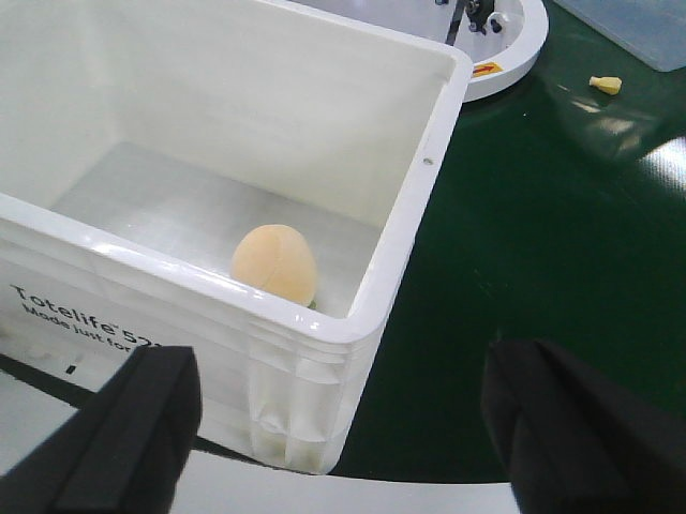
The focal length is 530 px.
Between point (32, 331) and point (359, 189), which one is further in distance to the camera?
point (359, 189)

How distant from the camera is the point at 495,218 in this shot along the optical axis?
0.59 meters

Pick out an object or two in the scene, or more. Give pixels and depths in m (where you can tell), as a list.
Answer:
- translucent bin [632, 21]: 0.916 m
- yellow-orange fruit [277, 262]: 0.411 m
- white round disc [504, 44]

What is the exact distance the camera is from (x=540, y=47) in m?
0.82

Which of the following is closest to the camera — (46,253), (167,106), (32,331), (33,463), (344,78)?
(33,463)

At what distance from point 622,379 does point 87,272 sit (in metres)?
0.43

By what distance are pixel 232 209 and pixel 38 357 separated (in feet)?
0.74

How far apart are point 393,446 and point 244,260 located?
18.3 centimetres

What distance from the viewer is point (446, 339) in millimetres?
478

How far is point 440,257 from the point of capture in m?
0.54

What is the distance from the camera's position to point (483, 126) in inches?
27.48

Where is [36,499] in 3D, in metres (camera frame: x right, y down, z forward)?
(-0.039, 0.034, 0.068)

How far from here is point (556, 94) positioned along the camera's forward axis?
2.520 ft

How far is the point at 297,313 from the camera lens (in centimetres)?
23.7

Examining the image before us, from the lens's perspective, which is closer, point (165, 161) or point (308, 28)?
point (308, 28)

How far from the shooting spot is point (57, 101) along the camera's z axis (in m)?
0.51

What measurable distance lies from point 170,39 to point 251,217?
18.6 cm

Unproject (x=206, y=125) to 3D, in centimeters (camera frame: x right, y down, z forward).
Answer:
(-14.3, -12.0, 56.2)
